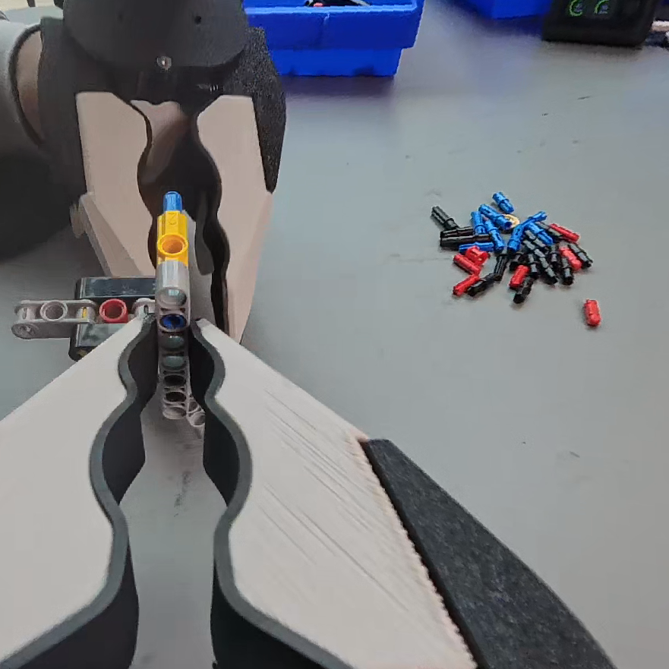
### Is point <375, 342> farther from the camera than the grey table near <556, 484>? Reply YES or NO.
YES

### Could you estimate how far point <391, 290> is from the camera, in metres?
0.318 m

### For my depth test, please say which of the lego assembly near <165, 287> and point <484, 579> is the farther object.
the lego assembly near <165, 287>

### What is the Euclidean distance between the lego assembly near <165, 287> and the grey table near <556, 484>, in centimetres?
17.0 cm

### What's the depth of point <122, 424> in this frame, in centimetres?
9.4 cm

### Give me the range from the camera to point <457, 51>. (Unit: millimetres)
578 mm

